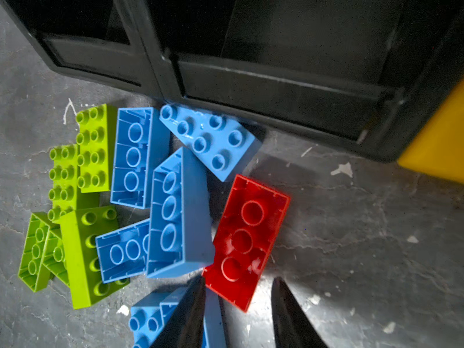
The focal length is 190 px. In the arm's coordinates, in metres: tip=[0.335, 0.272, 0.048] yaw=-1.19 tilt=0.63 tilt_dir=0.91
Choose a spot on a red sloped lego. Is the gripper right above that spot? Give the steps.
Red sloped lego: pixel (257, 206)
Going straight down, the gripper lands at: (245, 272)
Gap right in the image ≈ 0.007 m
Gap up in the image ≈ 0.035 m
Image right, in the arm's axes = (cos(yaw), sin(yaw)) = (cos(-1.19), sin(-1.19)) = (0.372, -0.928)
Image up, in the arm's axes = (-sin(yaw), cos(yaw)) = (0.928, 0.372)
Move = gap right * image right + gap up * image up = 0.007 * (0.372, -0.928) + 0.035 * (0.928, 0.372) = (0.035, 0.007) m
Goal = tip + move = (0.335, 0.272) + (0.035, 0.007) = (0.370, 0.279) m
Length of the move = sqrt(0.035^2 + 0.007^2) = 0.036 m
Lined up (within 0.02 m)? 0.036 >= 0.02, so no
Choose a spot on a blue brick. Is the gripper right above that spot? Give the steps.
Blue brick: pixel (224, 145)
Going straight down, the gripper lands at: (245, 272)
Gap right in the image ≈ -0.012 m
Gap up in the image ≈ 0.067 m
Image right, in the arm's axes = (cos(yaw), sin(yaw)) = (cos(-1.19), sin(-1.19)) = (0.372, -0.928)
Image up, in the arm's axes = (-sin(yaw), cos(yaw)) = (0.928, 0.372)
Move = gap right * image right + gap up * image up = -0.012 * (0.372, -0.928) + 0.067 * (0.928, 0.372) = (0.058, 0.036) m
Goal = tip + move = (0.335, 0.272) + (0.058, 0.036) = (0.393, 0.308) m
Length of the move = sqrt(0.058^2 + 0.036^2) = 0.068 m
Lined up (within 0.02 m)? 0.068 >= 0.02, so no
